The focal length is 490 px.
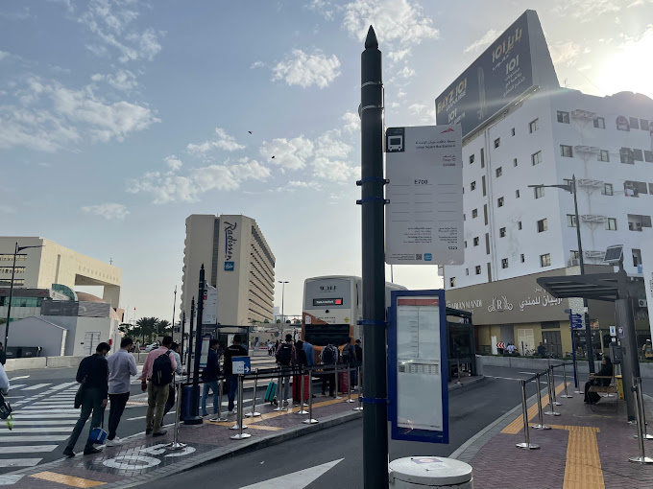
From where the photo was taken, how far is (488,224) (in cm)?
5047

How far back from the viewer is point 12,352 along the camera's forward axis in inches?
1548

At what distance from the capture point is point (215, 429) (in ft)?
33.6

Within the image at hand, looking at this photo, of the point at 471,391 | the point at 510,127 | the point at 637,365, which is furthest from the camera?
the point at 510,127

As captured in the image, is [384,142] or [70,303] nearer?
[384,142]

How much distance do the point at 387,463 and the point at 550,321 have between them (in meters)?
41.2

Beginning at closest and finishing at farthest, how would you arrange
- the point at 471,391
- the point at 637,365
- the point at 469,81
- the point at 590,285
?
the point at 637,365 < the point at 590,285 < the point at 471,391 < the point at 469,81

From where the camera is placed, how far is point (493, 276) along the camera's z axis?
161 ft

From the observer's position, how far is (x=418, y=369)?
3.78 metres

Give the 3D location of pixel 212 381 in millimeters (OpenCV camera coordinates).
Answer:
(-2567, 3087, 11055)

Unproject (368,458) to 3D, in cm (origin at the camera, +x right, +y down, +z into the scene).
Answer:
(30, 154, 353)

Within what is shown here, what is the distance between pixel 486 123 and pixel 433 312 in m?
54.7

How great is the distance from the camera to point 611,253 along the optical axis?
15.6m

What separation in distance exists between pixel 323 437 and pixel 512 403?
7.97 meters

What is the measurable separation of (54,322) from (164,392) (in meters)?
39.7

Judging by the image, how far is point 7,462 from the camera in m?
8.03

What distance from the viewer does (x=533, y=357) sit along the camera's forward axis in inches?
1364

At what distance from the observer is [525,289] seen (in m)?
41.9

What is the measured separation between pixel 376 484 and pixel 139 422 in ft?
33.2

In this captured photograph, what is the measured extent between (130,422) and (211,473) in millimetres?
5679

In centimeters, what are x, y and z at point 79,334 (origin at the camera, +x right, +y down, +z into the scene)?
(-2189, 795, 4338)

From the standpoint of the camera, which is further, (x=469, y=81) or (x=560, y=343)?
(x=469, y=81)

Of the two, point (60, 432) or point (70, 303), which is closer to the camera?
point (60, 432)
